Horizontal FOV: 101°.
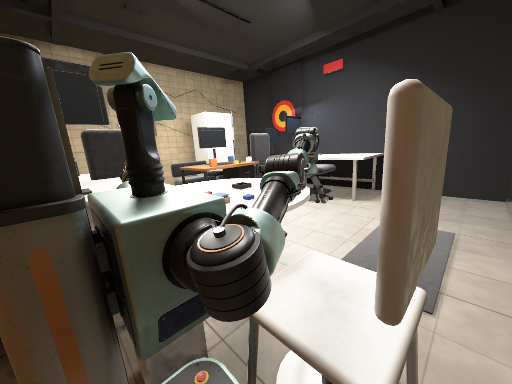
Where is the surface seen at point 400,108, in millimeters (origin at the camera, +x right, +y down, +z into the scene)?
(222, -128, 322)

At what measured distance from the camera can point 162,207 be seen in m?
0.321

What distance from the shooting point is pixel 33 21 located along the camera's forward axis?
9.849 feet

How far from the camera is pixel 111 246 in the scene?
0.308 meters

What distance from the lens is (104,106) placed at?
4.390ft

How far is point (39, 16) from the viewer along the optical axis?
2.742 meters

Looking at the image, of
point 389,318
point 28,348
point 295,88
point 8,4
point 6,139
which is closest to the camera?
point 6,139

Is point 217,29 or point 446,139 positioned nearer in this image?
point 446,139

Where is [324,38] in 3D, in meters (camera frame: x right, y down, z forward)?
(1.226, -2.748, 3.755)

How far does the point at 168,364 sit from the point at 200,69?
5.814 meters

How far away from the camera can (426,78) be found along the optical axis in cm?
341.5

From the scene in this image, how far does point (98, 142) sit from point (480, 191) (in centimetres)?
511.2

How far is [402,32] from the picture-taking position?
352.1cm

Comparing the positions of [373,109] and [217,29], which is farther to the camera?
[373,109]

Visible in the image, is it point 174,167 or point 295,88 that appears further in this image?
point 295,88

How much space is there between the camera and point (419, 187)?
0.367 m

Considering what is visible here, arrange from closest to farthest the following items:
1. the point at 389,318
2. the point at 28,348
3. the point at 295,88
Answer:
the point at 28,348 → the point at 389,318 → the point at 295,88

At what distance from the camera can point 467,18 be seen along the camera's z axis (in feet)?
9.790

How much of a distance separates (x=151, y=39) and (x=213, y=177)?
8.770 feet

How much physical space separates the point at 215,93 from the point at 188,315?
248.24 inches

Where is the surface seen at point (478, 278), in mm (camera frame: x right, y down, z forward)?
(1592, 619, 1501)

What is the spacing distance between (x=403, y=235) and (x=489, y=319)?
4.821 feet

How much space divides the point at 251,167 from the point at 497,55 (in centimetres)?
382.6
